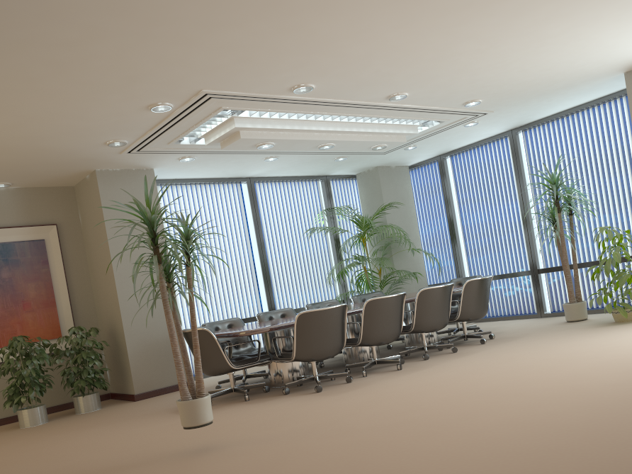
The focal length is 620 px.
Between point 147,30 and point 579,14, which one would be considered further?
point 579,14

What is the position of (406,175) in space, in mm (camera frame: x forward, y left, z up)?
(11748, -1681, 1135)

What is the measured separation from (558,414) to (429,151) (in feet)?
24.2

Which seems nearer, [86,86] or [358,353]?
[86,86]

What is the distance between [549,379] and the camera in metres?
4.99

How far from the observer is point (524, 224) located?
9.99 m

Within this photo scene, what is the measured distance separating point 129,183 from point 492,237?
5962 millimetres

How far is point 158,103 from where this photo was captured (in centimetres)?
615

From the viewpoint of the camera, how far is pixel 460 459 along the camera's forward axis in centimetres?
328

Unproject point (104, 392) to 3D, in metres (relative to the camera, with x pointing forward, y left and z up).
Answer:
(8.70, 2.98, -2.19)

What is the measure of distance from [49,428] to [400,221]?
22.5 ft

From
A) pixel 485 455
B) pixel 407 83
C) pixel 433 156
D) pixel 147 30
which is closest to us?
pixel 485 455

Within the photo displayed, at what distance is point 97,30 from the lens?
449 cm

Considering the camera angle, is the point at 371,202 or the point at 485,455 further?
the point at 371,202

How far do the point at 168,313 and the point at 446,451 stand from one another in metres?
2.20

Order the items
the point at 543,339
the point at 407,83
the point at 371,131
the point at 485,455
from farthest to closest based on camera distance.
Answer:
the point at 371,131
the point at 543,339
the point at 407,83
the point at 485,455

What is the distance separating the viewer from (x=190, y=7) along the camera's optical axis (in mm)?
4380

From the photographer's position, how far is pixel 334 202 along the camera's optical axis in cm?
1160

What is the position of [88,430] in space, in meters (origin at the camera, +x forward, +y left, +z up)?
(6.36, 2.36, -2.00)

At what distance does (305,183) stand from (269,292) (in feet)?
7.28

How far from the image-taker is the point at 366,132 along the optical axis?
324 inches

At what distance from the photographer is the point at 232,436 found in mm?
4860

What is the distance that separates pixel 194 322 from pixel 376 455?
69.0 inches
